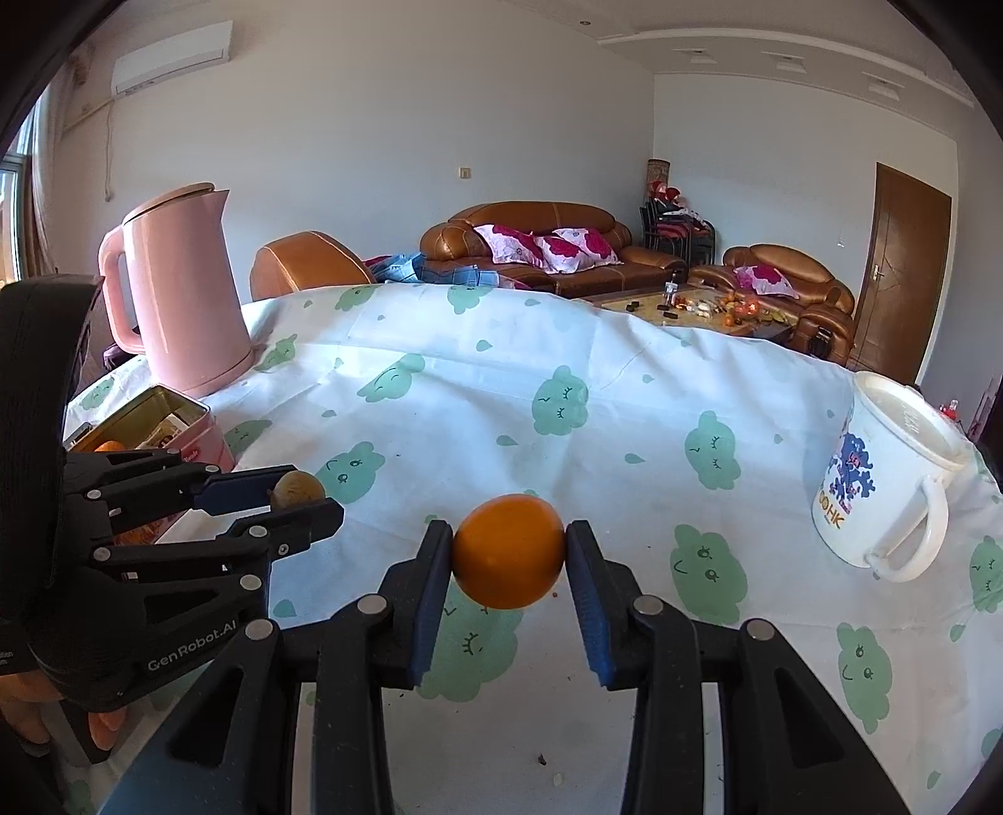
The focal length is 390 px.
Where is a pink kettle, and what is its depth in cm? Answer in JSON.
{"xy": [193, 338], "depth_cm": 29.3}
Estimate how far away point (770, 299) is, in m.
2.294
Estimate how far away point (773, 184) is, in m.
2.494
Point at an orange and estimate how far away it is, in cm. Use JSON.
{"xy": [509, 544], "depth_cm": 10.8}
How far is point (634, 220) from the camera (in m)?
3.637
